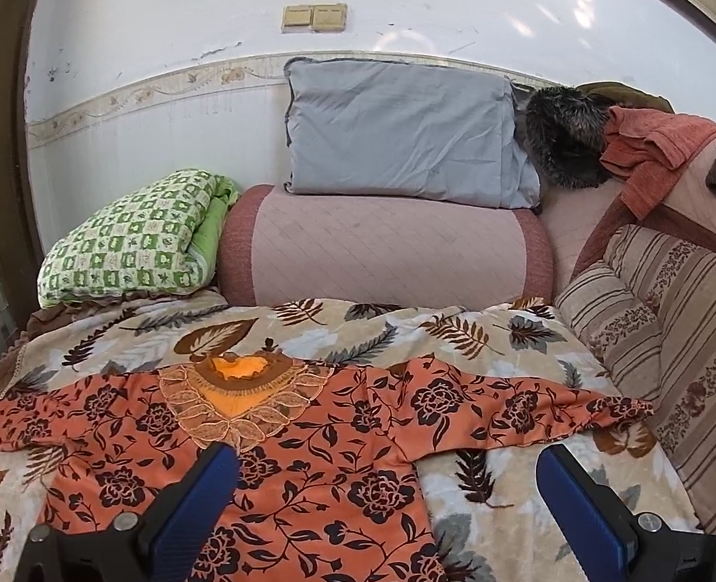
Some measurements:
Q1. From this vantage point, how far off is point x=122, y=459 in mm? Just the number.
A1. 363

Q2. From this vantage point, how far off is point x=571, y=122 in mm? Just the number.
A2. 753

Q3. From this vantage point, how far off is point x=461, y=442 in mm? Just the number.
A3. 401

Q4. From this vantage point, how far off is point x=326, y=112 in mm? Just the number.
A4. 813

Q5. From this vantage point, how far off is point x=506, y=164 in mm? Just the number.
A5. 849

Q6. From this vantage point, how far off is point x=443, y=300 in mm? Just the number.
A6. 803

